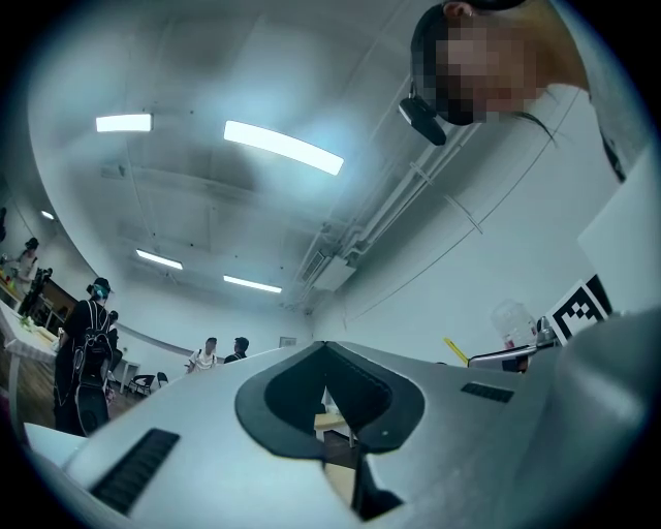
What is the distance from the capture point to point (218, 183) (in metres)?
1.92

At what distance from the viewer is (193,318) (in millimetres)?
3172

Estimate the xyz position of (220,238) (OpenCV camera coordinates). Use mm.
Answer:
(-2255, -538, 2784)

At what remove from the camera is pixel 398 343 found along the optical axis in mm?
1854

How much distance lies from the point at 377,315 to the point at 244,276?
3238mm

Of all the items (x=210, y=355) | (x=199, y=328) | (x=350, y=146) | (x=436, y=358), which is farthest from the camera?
(x=199, y=328)

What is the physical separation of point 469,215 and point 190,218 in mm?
4345

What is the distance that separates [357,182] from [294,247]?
1750 millimetres

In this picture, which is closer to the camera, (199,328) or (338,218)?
(338,218)

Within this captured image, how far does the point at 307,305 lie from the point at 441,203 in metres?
4.26

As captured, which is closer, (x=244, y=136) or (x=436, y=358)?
(x=244, y=136)

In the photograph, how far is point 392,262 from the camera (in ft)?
7.64

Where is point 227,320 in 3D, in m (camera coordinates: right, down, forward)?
(-2.777, 1.531, 3.627)

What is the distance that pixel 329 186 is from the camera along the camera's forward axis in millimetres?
2309

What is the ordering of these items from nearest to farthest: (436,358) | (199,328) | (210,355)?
(436,358), (210,355), (199,328)

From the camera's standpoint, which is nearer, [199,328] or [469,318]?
[469,318]

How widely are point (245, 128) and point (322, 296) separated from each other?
158.58 inches

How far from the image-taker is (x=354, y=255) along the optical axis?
284.7 centimetres

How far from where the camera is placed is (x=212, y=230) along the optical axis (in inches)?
103.47

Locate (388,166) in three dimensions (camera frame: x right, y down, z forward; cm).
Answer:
(78.1, -130.7, 181.3)

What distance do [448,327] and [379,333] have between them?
1.08 m

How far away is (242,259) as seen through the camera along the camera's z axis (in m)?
3.30

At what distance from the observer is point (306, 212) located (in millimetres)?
2495
